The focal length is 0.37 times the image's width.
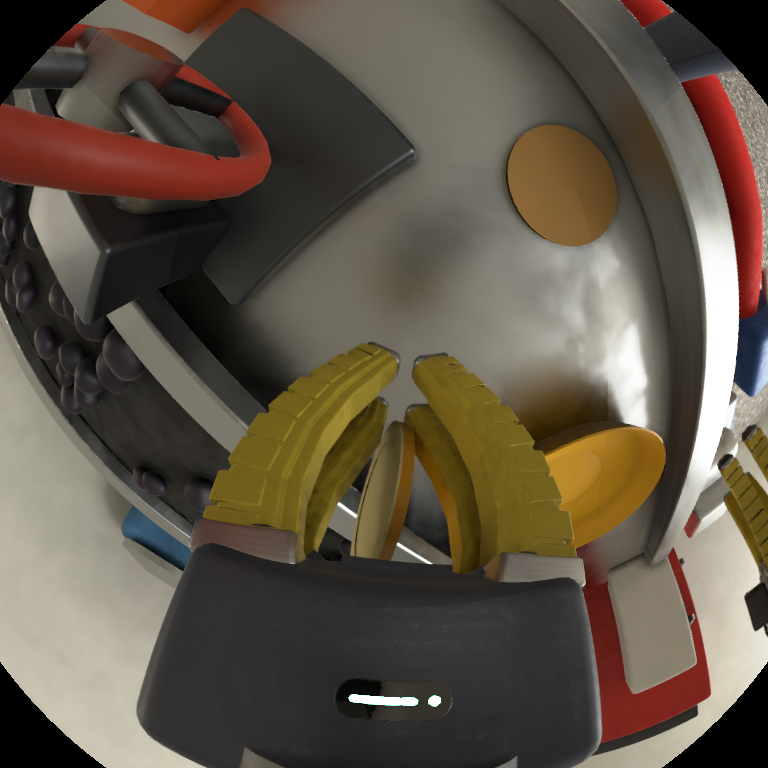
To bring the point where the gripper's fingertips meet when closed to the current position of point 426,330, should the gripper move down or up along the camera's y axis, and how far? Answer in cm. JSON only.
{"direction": "up", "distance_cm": 4.7}

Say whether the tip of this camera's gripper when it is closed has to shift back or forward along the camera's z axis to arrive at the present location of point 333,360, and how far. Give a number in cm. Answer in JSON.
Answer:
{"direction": "back", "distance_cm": 2.9}

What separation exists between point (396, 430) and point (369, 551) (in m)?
0.059

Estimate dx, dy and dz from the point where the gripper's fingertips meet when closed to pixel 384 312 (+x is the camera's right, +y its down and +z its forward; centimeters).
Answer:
(-0.9, -6.1, 8.0)

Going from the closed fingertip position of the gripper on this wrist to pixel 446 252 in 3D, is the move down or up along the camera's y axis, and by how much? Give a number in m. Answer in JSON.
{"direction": "up", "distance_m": 0.101}

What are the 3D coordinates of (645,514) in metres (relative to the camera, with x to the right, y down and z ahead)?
(0.554, 0.276, 0.378)

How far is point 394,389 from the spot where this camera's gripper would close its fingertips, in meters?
0.119

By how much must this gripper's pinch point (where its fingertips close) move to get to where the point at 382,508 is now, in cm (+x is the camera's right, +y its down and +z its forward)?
(-1.0, 5.1, -3.0)

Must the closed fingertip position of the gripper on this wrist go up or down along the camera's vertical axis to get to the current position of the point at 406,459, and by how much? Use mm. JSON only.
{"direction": "down", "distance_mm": 27}

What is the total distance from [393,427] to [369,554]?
0.065 metres

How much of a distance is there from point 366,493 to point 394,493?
3.03 inches

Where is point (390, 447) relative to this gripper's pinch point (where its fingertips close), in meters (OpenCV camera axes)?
(-0.006, 0.029, -0.004)

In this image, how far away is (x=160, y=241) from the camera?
0.108 metres

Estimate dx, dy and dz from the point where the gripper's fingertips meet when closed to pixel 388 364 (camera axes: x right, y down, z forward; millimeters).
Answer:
(-7, -11, -23)

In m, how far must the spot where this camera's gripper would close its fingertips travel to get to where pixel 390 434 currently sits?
0.024

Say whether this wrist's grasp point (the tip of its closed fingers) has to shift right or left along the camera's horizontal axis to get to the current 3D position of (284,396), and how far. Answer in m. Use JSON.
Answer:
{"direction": "left", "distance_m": 0.043}

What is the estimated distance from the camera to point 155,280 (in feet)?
0.453

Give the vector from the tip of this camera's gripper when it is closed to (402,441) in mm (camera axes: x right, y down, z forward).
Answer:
(-1, 21, -28)

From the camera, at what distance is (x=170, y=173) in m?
0.043

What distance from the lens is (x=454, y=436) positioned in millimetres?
106
